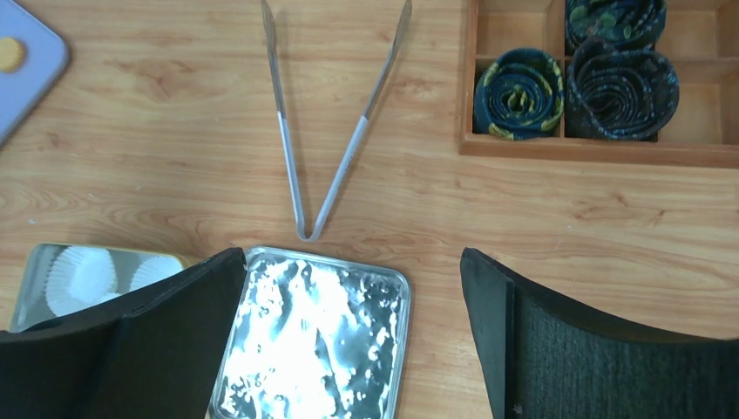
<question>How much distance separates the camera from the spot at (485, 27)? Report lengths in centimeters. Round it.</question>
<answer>42 centimeters.</answer>
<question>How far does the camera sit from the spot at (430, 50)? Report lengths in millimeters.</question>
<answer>Close to 432 millimeters.</answer>
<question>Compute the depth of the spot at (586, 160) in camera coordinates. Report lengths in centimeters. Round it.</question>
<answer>The spot at (586, 160) sits about 38 centimeters away.</answer>
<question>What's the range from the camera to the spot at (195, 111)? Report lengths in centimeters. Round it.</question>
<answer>It's roughly 46 centimeters from the lens.</answer>
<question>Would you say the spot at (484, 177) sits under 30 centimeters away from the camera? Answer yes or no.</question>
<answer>No</answer>
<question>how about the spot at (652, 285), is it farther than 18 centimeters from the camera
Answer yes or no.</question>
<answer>Yes</answer>
